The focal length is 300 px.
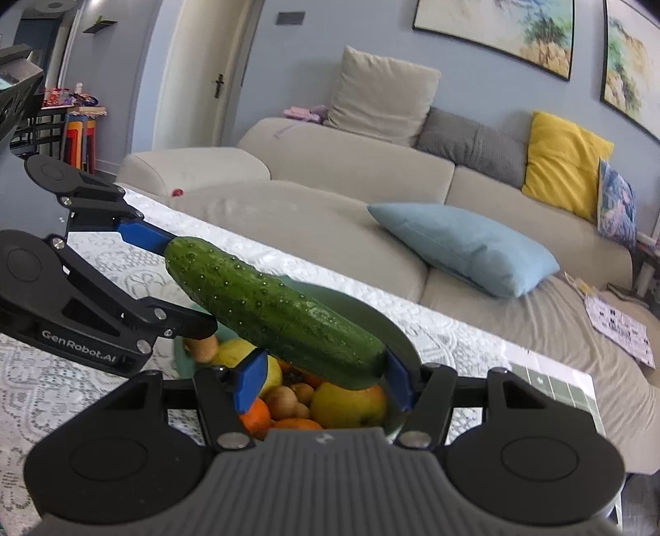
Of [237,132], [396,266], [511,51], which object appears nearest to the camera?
[396,266]

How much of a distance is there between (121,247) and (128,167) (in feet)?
1.900

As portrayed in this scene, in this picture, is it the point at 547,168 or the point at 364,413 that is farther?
the point at 547,168

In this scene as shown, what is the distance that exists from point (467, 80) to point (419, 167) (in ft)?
1.725

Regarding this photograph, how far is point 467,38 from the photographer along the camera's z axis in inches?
38.50

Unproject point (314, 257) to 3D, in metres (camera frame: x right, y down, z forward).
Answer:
(-0.020, -0.041, 0.608)

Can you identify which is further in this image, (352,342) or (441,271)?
(441,271)

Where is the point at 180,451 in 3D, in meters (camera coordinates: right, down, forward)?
(-0.029, 0.034, 0.049)

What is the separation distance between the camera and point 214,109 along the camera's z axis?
2622mm

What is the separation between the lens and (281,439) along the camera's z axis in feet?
0.184

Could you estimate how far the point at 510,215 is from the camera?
1035 millimetres

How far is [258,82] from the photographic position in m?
1.450

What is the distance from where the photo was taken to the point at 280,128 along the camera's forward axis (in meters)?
1.309

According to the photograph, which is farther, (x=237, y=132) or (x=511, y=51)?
(x=237, y=132)

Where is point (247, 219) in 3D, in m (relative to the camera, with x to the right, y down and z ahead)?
(-0.183, -0.138, 0.707)

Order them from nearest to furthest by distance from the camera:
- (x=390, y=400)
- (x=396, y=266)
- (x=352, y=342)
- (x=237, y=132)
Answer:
(x=352, y=342) → (x=390, y=400) → (x=396, y=266) → (x=237, y=132)

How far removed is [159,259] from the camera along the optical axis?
451mm

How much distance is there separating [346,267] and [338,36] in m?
1.341

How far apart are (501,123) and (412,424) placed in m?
1.467

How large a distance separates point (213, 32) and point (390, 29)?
1936 mm

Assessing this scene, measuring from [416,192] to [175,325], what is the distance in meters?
1.147

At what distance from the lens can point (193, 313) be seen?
147 mm

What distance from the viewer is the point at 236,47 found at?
2.357 meters
